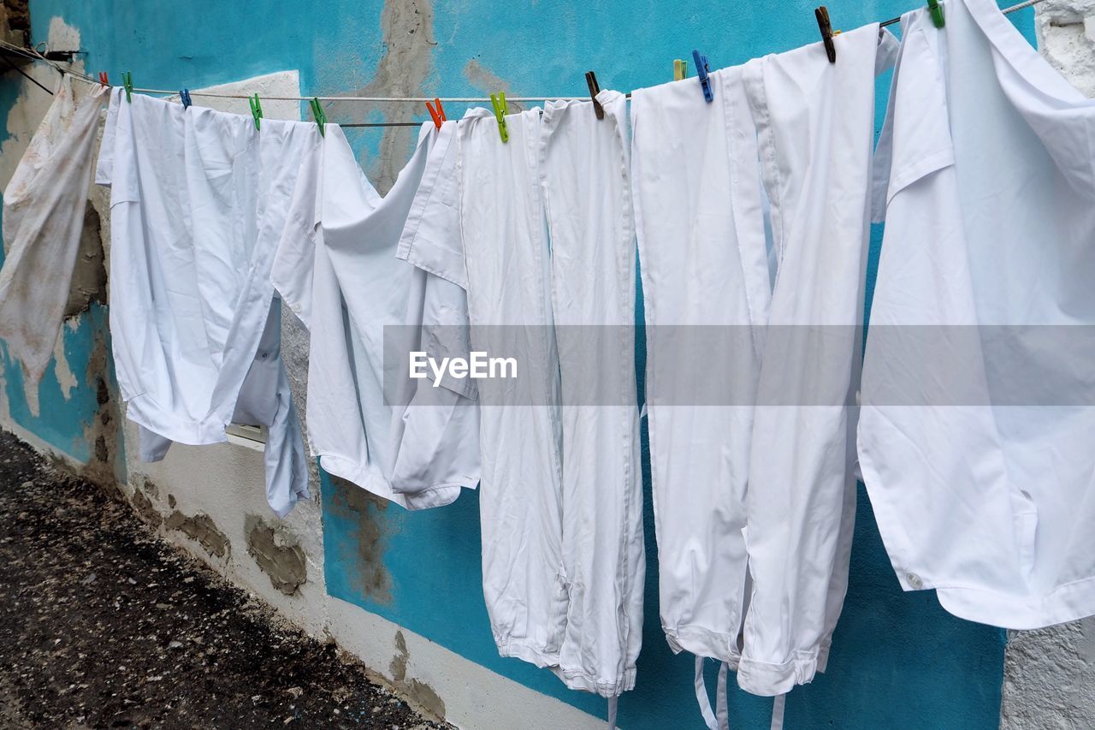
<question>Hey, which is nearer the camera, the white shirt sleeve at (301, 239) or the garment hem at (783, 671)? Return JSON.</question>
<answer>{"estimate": "garment hem"}</answer>
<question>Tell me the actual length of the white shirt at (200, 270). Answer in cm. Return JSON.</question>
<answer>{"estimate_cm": 95}</answer>
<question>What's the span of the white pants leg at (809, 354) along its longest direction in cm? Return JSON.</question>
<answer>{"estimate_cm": 92}</answer>
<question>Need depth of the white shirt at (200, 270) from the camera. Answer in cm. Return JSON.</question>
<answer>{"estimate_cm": 215}</answer>
